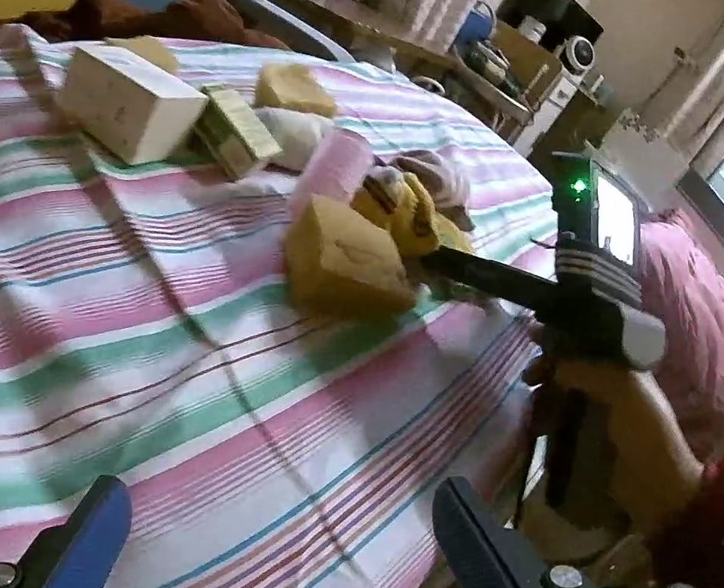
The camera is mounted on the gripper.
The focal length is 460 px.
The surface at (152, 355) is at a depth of 0.18 m.
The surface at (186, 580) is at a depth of 0.13 m.
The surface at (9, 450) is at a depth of 0.13 m.
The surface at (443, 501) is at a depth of 0.10 m.
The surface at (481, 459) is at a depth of 0.25 m.
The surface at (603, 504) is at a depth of 0.22 m.
